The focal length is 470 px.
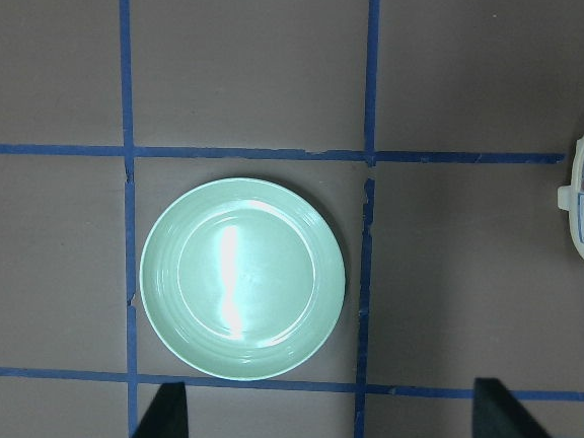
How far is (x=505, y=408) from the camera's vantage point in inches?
4.99

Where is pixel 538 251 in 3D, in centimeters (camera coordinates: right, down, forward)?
(24.6, 3.3, 46.8)

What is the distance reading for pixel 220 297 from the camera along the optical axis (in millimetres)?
486

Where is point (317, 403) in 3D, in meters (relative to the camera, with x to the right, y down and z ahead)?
(0.028, 0.196, 0.499)

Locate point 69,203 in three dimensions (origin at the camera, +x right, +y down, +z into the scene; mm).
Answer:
(-231, -16, 487)

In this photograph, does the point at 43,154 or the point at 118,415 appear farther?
the point at 118,415

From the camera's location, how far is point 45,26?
1.526 ft

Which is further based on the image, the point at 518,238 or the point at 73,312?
the point at 73,312

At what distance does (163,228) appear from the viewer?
1.541 feet

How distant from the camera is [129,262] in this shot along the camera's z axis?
19.33 inches

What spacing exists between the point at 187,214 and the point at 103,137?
11.7 cm

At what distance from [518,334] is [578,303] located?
0.217ft

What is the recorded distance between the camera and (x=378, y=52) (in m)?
0.451

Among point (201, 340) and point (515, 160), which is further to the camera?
point (201, 340)

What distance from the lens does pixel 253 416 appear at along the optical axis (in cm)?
50.4

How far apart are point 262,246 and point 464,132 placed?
229 millimetres

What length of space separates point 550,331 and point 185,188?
400 mm

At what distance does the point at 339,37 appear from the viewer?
0.451 meters

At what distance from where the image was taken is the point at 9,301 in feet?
1.653

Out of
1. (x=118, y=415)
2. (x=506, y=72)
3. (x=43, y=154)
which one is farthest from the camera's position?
(x=118, y=415)

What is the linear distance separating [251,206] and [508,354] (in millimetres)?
304

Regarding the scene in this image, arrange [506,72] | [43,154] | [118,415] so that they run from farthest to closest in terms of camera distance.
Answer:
[118,415], [43,154], [506,72]

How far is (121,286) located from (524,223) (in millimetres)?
417
